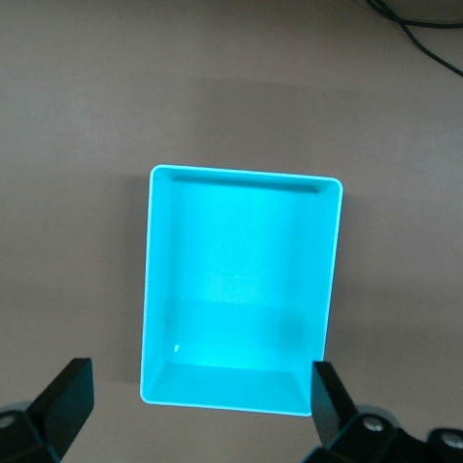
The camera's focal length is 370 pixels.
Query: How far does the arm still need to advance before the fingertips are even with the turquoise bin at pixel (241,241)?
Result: 417 millimetres
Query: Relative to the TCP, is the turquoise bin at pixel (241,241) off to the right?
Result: yes
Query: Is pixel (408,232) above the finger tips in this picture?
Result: yes
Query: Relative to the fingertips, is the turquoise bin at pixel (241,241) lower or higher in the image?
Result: higher
